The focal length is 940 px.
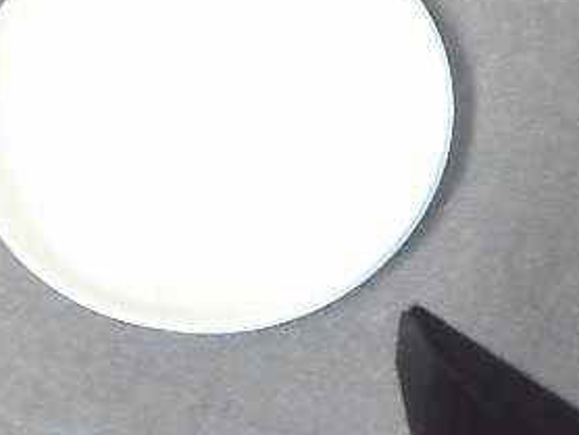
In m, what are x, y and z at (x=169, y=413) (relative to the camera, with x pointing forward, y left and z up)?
(0.384, 0.048, -0.078)

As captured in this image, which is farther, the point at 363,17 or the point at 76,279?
the point at 363,17

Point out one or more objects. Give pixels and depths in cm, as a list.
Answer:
- white plate (207,117): 42.0 cm

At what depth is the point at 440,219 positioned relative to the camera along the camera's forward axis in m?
0.405

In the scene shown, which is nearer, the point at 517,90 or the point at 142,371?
the point at 142,371

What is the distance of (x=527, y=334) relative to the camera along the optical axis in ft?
1.273

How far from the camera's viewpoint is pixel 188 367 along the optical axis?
390mm

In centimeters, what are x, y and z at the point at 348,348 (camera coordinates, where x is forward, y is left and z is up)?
(39.0, -2.3, -5.2)

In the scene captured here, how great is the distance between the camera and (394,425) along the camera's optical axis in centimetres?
37.9

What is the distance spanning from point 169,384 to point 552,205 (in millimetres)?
172

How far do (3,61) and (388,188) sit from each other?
187 millimetres

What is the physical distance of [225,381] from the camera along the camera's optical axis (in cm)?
38.7

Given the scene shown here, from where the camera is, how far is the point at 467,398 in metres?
0.104

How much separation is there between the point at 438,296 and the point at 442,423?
286mm

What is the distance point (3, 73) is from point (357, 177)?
17.1 centimetres

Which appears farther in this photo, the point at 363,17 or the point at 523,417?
the point at 363,17

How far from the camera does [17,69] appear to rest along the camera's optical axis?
0.426 m

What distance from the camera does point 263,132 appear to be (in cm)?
41.6
